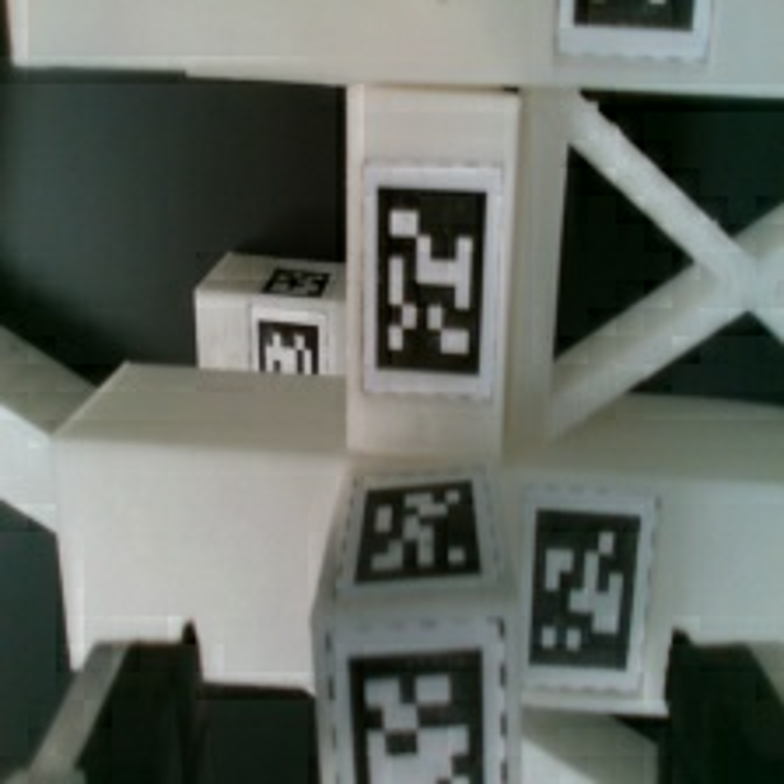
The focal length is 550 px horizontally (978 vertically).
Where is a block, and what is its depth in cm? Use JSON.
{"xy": [411, 631], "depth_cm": 8.5}
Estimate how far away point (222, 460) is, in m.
0.116
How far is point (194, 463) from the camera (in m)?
0.117
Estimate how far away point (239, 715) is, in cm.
23.9
